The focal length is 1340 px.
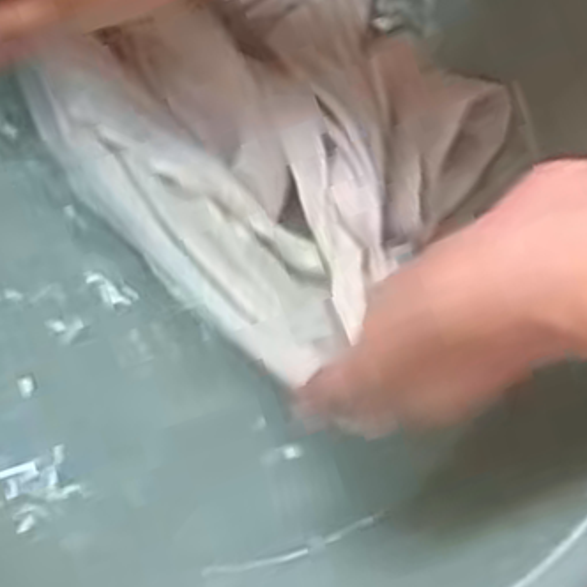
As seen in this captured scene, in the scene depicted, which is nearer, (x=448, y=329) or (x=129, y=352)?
(x=448, y=329)

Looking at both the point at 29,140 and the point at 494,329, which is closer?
the point at 494,329

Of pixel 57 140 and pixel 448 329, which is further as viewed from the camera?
pixel 57 140

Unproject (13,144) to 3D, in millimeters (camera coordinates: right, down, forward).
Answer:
(-104, -55, 489)

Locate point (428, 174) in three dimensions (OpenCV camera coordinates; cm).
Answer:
(5.0, -4.4, 49.8)

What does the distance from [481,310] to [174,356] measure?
0.166 meters

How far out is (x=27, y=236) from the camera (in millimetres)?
487

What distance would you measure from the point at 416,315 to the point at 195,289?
0.141 m

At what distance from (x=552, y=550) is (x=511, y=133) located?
0.179m

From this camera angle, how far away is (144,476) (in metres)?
0.485

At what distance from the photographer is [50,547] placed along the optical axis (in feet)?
1.546

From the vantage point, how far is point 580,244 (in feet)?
1.121

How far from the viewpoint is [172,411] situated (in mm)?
491

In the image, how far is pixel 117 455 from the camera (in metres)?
0.484

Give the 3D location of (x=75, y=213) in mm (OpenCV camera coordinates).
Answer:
(-80, -30, 488)

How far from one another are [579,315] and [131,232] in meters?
0.199

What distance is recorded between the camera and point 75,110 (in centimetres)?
47.5

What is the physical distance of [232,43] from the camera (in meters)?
0.500

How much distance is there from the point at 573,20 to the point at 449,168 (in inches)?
2.84

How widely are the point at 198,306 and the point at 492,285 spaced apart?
159 mm

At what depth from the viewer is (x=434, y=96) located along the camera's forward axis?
1.630ft
